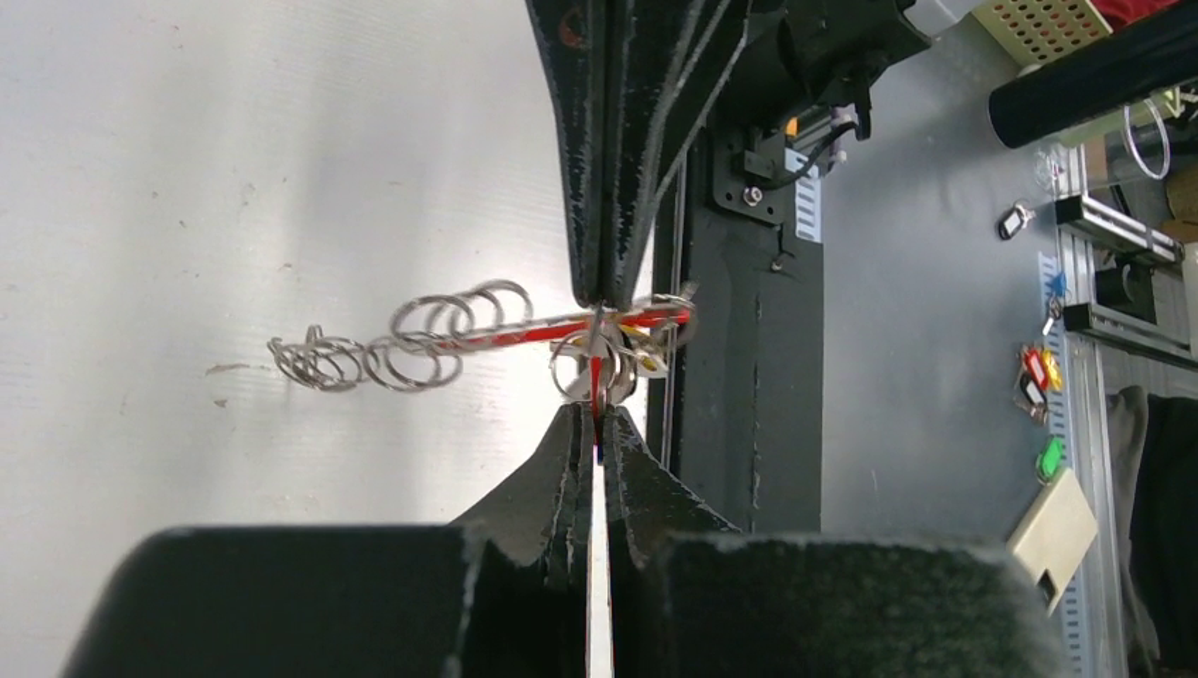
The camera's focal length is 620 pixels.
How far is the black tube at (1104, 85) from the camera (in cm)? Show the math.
Actual size ≈ 6.5 cm
Edge pixels: (1087, 47), (1115, 108)
Size in the image = √((1115 - 1087)² + (108 - 47)²) = 67 px
Depth = focal length · actual size / size in the image = 620 · 6.5 / 67 = 60.1 cm
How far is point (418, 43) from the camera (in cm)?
35.4
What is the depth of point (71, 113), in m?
0.271
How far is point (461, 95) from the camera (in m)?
0.362
